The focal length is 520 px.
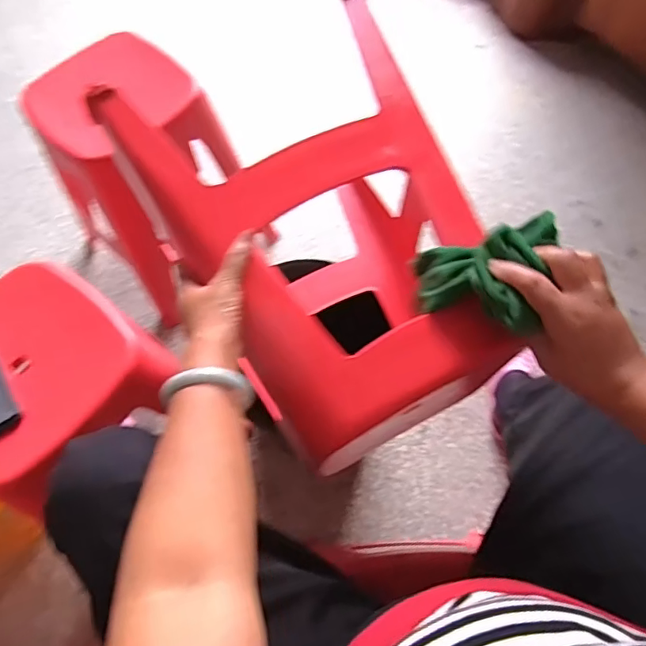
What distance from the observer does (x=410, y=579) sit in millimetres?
542

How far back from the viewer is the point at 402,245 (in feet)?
2.837

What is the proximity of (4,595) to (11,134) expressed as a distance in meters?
1.307

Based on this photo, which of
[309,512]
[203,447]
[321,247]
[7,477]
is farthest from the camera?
[321,247]

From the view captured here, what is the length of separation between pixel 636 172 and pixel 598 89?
14.97 inches

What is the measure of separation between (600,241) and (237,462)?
1.245 meters

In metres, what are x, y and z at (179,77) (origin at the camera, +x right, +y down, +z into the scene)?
(-0.262, -0.446, 0.946)

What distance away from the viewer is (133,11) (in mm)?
1852

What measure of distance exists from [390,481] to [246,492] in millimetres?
746

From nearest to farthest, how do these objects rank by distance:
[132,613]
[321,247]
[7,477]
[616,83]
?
[132,613] → [7,477] → [321,247] → [616,83]

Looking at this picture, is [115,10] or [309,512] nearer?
[309,512]

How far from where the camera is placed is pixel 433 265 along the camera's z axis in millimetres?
537

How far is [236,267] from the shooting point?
0.530 meters

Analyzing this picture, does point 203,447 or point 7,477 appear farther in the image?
point 7,477

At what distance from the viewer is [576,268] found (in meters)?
0.441

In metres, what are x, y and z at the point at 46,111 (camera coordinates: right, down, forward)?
(-0.511, -0.391, 0.956)

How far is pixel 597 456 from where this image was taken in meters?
0.579

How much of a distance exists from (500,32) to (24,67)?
5.106 ft

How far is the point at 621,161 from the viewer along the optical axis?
134.4cm

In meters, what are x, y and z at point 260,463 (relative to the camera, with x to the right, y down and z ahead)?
(-0.126, 0.285, 1.055)

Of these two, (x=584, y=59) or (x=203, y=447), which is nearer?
(x=203, y=447)

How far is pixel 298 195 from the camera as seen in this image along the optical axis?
576mm

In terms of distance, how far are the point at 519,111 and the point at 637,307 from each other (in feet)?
2.056
